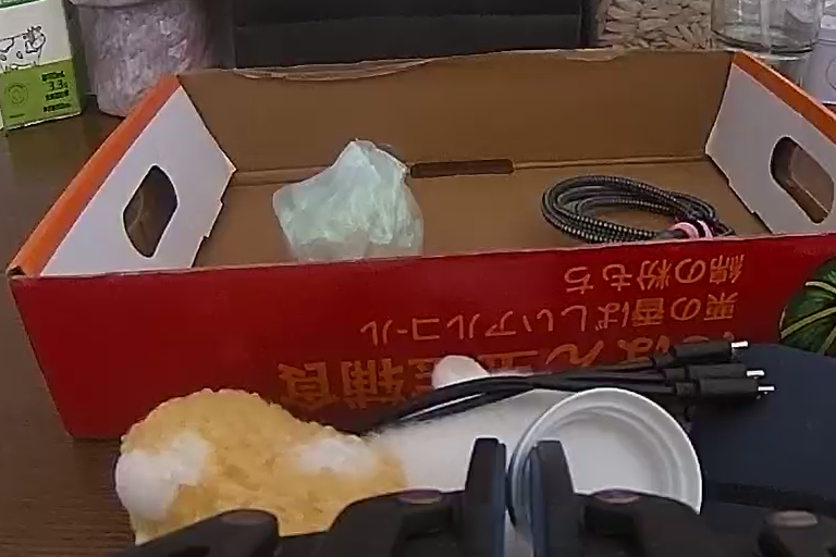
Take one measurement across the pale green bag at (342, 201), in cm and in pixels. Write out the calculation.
Actual size ~ 6.0 cm
Edge pixels: (272, 207), (414, 195)
Size in pixels = sqrt((414 - 272)**2 + (207 - 195)**2) = 143 px
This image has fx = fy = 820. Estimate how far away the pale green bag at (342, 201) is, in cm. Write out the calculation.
Distance = focal length * actual size / size in pixels = 820 * 6.0 / 143 = 34.4 cm
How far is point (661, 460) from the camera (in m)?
0.154
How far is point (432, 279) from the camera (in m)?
0.245
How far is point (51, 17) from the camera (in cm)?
55.5
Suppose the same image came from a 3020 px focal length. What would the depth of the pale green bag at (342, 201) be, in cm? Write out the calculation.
Distance = focal length * actual size / size in pixels = 3020 * 6.0 / 143 = 126.7 cm
